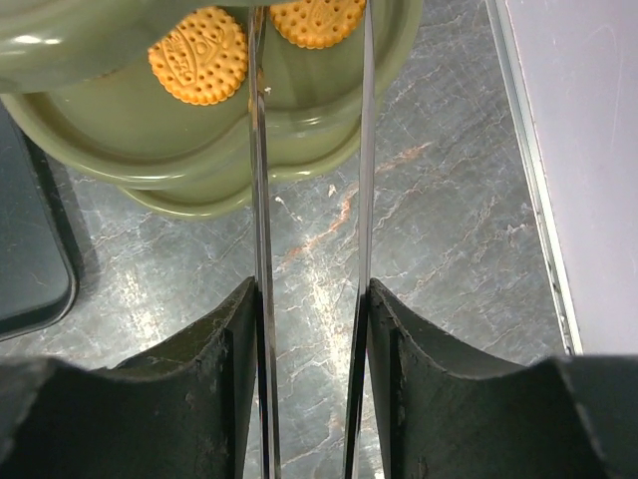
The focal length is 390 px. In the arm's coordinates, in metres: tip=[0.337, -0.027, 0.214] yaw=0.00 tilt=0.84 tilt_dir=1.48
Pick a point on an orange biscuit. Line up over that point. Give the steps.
Orange biscuit: pixel (197, 62)
Where the gripper would land: (289, 250)
Error right in the picture ≈ -0.049 m
Error up in the picture ≈ 0.102 m
Picture right, in the arm's axes = (cos(yaw), sin(yaw)) = (cos(0.00), sin(0.00)) = (1.000, 0.000)
Picture up, in the arm's axes = (-sin(yaw), cos(yaw)) = (0.000, 1.000)
Move = error right · picture right + error up · picture up = -0.049 · (1.000, 0.000) + 0.102 · (0.000, 1.000) = (-0.049, 0.102) m
Target = tip + move = (0.337, -0.027) + (-0.049, 0.102) = (0.288, 0.075) m
Length of the move = √((-0.049)² + 0.102²) = 0.113 m
Lined up to begin with (within 0.02 m)? 0.113 ≥ 0.02, so no
